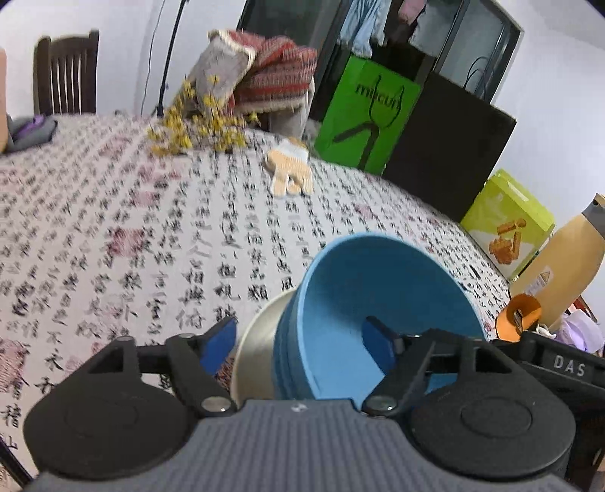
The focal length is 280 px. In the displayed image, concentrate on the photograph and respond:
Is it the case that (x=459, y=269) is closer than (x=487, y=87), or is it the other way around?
(x=459, y=269)

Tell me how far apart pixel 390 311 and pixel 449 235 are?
0.505 meters

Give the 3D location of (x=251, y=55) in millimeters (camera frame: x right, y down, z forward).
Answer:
(-174, -705, 826)

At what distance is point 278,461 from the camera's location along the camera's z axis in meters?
0.042

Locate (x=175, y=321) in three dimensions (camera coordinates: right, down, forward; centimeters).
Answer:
(-11.6, 6.5, 24.0)

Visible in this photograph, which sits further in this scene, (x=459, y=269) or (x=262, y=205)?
(x=459, y=269)

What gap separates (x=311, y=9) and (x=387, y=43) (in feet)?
4.993

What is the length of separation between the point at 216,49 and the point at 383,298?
113.8 centimetres

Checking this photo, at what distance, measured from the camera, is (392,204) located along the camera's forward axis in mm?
617

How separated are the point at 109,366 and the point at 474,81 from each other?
3.072 m

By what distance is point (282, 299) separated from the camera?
0.789ft

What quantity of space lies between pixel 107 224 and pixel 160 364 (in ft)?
0.970

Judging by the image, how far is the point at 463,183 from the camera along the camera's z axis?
644 millimetres

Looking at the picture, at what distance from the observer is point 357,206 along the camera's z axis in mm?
544

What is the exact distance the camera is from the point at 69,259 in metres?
0.236

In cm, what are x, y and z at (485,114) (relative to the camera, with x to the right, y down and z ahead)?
(46.2, -34.2, 53.1)

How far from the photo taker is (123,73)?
3.911ft

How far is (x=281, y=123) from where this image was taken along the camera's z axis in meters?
1.193

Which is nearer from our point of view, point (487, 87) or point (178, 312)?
point (178, 312)

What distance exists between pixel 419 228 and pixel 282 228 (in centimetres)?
33.0

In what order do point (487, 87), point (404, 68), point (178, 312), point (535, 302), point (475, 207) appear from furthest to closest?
point (404, 68) > point (487, 87) > point (475, 207) > point (535, 302) > point (178, 312)

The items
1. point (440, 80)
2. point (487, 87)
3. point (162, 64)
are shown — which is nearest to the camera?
point (440, 80)

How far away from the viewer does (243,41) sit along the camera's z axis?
90.6 cm
